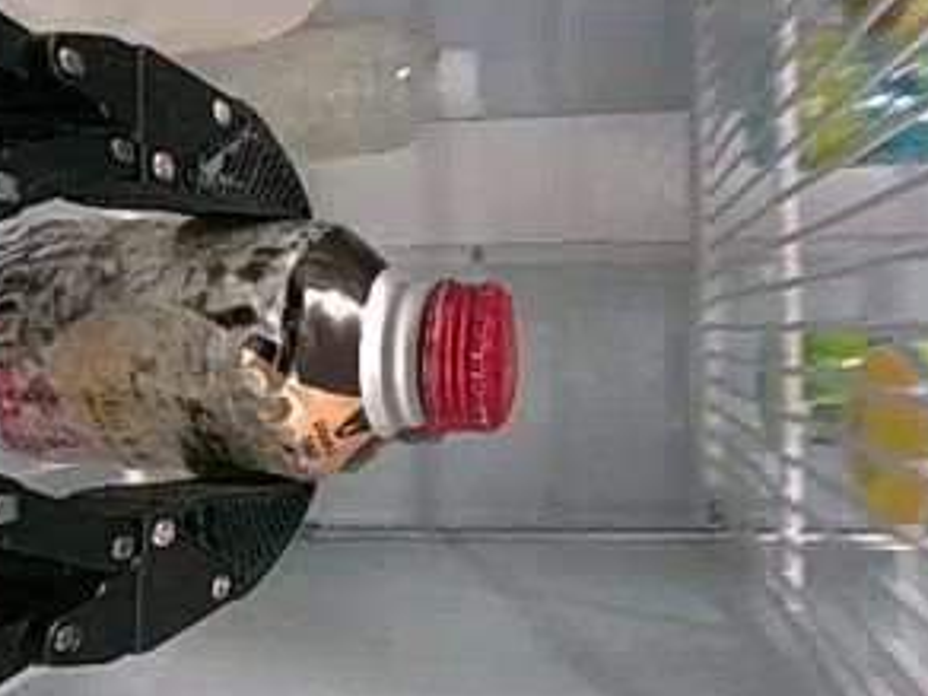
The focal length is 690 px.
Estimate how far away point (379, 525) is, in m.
0.459
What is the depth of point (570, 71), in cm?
46.2
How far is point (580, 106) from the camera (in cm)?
46.1
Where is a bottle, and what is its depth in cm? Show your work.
Position in the image: (348, 84)
Opposite edges: (322, 24), (341, 156)
Size in the image = √((341 − 322)² + (156 − 24)²) = 133 px
Actual size ≈ 5.6 cm
Depth = focal length × actual size ÷ size in the image = 690 × 5.6 ÷ 133 = 29.1 cm
